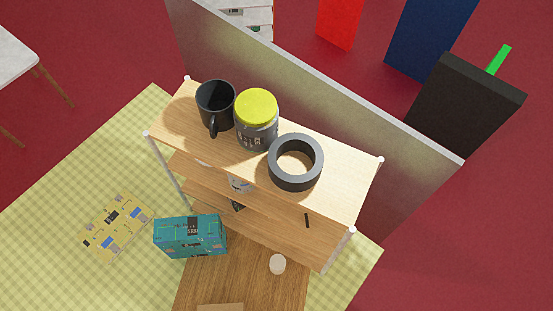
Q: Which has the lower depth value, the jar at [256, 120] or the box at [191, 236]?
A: the jar
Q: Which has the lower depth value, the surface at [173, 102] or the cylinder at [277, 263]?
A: the surface at [173, 102]
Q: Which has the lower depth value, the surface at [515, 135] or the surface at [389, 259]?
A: the surface at [389, 259]
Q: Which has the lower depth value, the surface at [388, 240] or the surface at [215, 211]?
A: the surface at [215, 211]
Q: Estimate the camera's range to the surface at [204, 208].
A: 4.1ft
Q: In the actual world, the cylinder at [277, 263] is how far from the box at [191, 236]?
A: 0.9ft
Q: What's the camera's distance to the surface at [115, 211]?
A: 4.0ft
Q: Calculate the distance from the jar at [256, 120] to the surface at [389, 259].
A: 5.4ft
